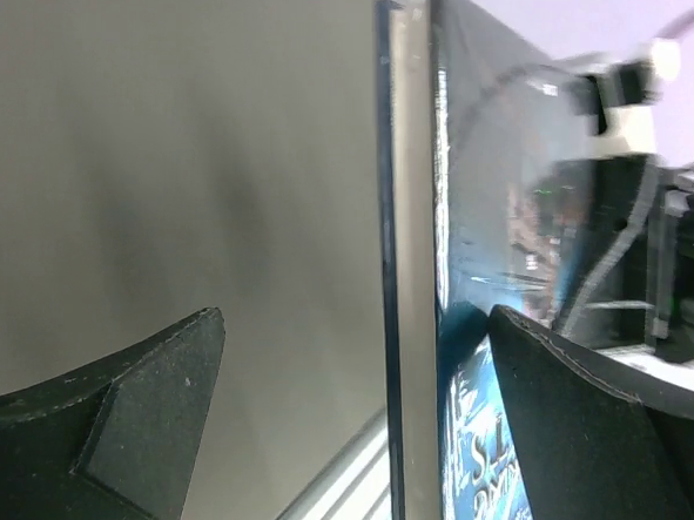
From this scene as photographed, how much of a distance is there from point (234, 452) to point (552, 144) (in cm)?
25.0

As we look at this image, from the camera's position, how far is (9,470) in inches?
2.36

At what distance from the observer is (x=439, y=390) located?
0.414ft

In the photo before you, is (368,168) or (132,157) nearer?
(132,157)

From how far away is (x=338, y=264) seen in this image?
41.4 cm

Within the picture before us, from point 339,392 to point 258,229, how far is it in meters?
0.148

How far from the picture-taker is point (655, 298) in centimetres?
22.7

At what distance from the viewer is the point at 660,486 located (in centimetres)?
6.4

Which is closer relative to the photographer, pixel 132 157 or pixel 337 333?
pixel 132 157

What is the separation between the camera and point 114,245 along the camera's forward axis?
0.256 meters

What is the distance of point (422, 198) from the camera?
129 mm

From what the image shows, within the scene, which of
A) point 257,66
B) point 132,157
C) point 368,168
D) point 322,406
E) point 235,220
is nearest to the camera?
point 132,157

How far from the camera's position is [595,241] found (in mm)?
223

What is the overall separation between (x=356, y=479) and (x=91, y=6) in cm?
37.9

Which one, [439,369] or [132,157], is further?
[132,157]

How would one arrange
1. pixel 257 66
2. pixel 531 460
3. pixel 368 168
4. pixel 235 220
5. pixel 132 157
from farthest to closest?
pixel 368 168 → pixel 257 66 → pixel 235 220 → pixel 132 157 → pixel 531 460

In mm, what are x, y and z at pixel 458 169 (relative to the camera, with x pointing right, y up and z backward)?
(33, 27, -135)

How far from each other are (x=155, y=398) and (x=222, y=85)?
0.303 meters

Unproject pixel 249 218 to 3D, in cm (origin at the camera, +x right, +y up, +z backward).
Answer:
(-7.2, 3.0, -34.1)

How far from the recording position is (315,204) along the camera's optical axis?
40.7 cm

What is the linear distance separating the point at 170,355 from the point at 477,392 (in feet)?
0.298

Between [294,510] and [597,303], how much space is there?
9.28 inches

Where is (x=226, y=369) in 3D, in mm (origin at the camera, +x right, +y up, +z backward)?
(-78, -70, -295)
